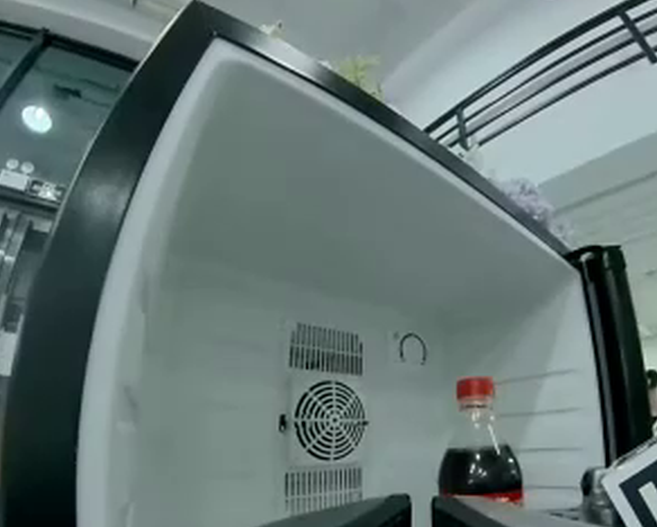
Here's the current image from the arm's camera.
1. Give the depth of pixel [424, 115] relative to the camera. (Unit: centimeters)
Its depth is about 308.6 centimeters.
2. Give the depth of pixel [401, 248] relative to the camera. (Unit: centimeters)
Its depth is about 29.9 centimeters.
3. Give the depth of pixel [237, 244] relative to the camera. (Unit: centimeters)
Its depth is about 31.0 centimeters.
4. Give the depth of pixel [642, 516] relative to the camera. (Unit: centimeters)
Its depth is about 9.0 centimeters.
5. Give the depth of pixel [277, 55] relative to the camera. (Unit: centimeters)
Its depth is about 17.2 centimeters.
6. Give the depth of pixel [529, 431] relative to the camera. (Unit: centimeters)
Its depth is about 29.1 centimeters.
